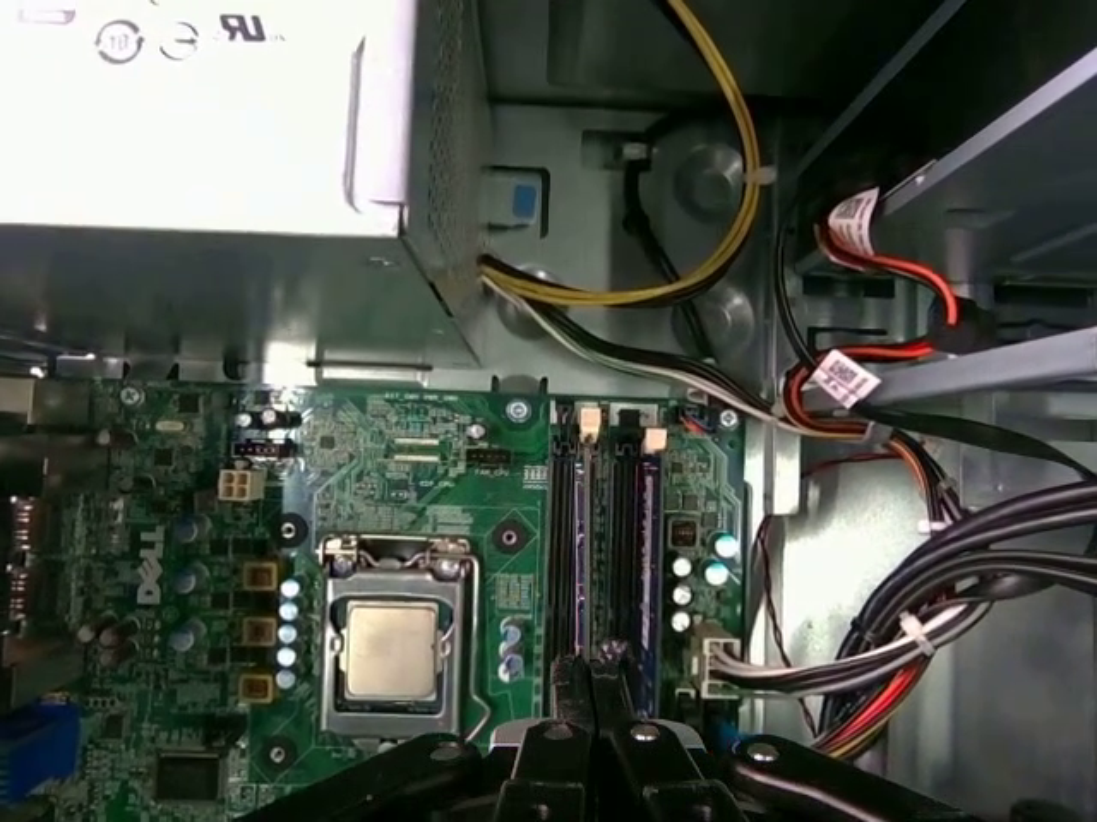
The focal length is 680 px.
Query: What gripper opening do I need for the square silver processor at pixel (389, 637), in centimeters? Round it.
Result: Around 3 centimeters, I'd say.
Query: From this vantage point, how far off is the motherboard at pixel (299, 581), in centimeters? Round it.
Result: The depth is 23 centimeters.
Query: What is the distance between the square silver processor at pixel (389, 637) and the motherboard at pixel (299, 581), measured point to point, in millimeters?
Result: Roughly 36 millimeters in a straight line.
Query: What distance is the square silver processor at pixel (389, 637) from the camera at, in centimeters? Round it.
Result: It's 22 centimeters away.
